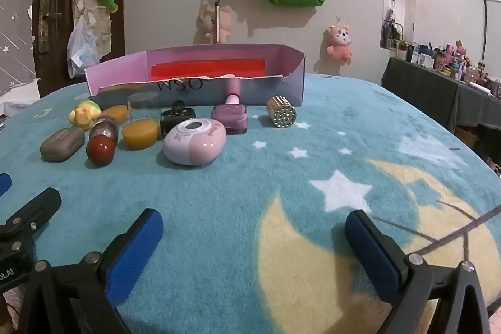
the studded cylinder width = 0.025 meters
the studded cylinder vs the dark red ball nearer = the dark red ball
farthest of the purple bottle and the open pink cardboard box = the open pink cardboard box
